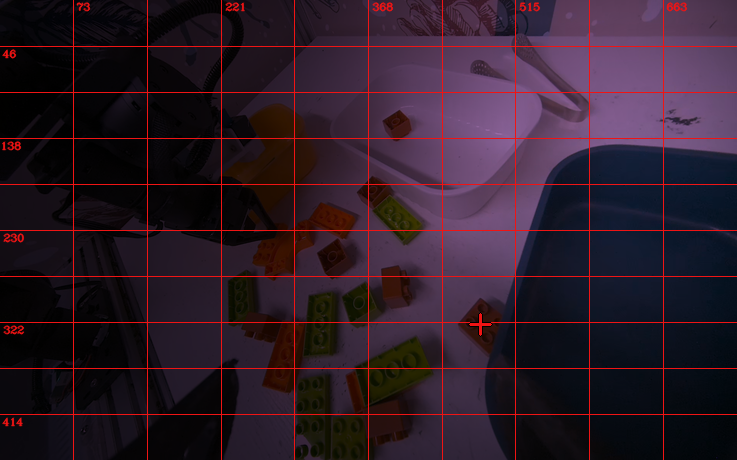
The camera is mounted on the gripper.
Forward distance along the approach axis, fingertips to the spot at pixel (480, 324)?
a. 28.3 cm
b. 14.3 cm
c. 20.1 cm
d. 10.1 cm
d
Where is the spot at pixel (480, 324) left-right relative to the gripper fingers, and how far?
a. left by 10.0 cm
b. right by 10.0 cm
b
